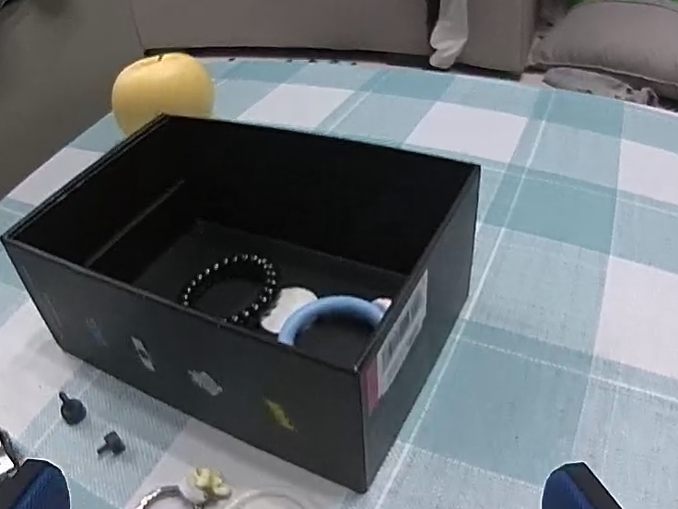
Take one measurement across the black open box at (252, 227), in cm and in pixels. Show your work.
True span: about 13.7 cm
Opposite edges: (169, 405), (298, 131)
Span in the image = sqrt((298 - 169)^2 + (405 - 131)^2) = 303 px
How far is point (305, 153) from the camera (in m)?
0.26
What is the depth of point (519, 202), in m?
0.32
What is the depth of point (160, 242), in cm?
31.0
